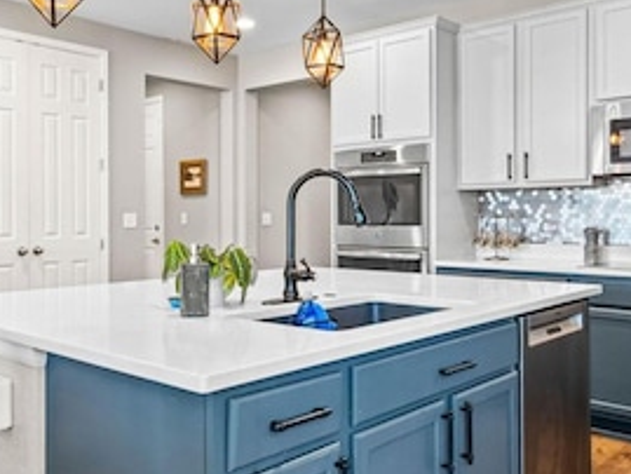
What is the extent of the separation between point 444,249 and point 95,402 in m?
3.50

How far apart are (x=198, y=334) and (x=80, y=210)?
3.81 meters

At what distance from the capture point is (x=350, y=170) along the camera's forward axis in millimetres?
5167

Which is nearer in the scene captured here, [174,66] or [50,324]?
[50,324]

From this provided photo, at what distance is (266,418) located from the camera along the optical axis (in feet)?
4.80

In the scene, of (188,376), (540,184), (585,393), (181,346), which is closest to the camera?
(188,376)

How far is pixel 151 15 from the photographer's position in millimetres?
5247

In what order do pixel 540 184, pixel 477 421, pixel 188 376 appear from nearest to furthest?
pixel 188 376 < pixel 477 421 < pixel 540 184

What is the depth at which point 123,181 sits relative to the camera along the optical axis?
5.55 meters

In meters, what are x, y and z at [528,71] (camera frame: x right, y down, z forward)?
(1.27, -1.01, 4.60)

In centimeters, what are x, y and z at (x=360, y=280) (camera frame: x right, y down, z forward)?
(17, 17, 301)

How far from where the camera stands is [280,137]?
6.55 meters

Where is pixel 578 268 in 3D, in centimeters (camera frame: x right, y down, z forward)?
(138, 17, 409)

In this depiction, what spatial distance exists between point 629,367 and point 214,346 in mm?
2948

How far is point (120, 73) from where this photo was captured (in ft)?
18.2

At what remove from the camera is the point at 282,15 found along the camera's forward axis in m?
5.38

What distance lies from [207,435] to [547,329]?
61.3 inches

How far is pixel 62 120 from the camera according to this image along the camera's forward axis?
5.09 meters

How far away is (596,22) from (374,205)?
172 centimetres

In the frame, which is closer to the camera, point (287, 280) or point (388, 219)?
point (287, 280)

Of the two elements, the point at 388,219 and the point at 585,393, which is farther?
the point at 388,219

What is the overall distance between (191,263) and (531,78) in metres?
3.24

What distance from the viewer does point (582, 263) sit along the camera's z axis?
14.9 feet
